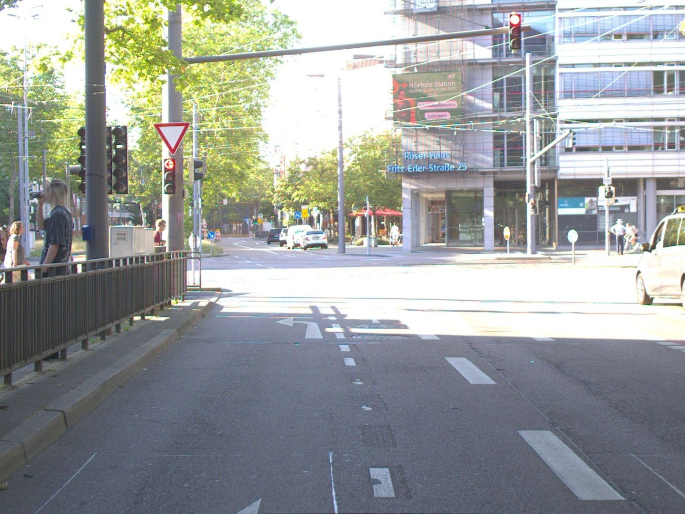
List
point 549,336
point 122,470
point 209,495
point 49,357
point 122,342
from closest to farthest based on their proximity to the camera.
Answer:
point 209,495, point 122,470, point 49,357, point 122,342, point 549,336

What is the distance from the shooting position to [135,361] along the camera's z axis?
50.1 feet

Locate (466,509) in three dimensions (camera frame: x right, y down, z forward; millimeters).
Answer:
(680, 1384, 8076)

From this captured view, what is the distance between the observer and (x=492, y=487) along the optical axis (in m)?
8.73

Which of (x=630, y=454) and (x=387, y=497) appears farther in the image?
(x=630, y=454)

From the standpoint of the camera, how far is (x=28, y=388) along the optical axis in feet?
40.1

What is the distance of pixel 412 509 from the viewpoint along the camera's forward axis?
8.04m

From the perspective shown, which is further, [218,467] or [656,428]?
[656,428]

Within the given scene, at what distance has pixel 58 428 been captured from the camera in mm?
10277

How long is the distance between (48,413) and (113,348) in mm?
6068

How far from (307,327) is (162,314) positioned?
8.61 feet

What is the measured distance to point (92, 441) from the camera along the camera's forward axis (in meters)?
10.4

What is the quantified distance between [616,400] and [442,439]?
2998 millimetres

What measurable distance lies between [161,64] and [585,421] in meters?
12.8

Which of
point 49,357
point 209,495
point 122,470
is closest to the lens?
point 209,495

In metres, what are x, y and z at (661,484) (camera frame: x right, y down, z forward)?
(1.93, 1.37, 8.85)

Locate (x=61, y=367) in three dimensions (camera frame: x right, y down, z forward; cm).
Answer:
(-270, 105, 1414)

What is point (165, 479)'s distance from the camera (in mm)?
8945

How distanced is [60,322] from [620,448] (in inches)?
240

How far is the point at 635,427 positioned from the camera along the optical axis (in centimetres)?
1133

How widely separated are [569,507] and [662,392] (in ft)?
19.5

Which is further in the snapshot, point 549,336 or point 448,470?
point 549,336

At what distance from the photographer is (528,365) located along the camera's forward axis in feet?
53.4
